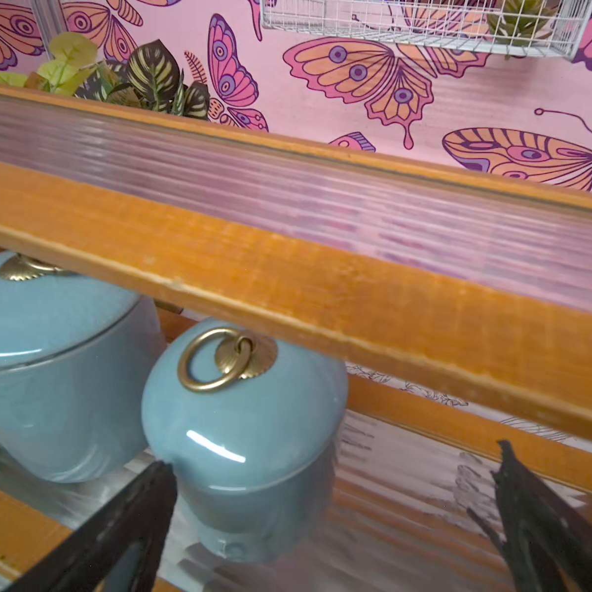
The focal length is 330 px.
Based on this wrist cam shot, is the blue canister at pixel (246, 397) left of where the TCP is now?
yep
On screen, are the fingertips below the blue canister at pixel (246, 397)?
Yep.
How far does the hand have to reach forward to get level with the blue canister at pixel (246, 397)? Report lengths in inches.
I'd say 0.7 inches.
